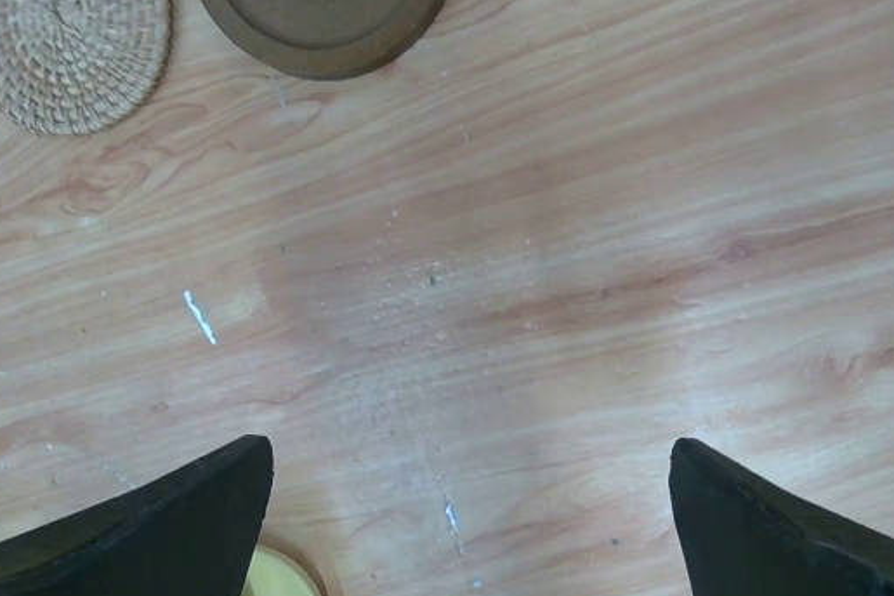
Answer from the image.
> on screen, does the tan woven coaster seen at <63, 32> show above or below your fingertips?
above
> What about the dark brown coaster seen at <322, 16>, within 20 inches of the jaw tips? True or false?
true
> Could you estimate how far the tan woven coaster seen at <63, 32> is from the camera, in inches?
~11.0 inches
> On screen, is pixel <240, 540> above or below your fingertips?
below
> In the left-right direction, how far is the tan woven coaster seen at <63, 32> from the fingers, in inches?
6.9 inches to the left
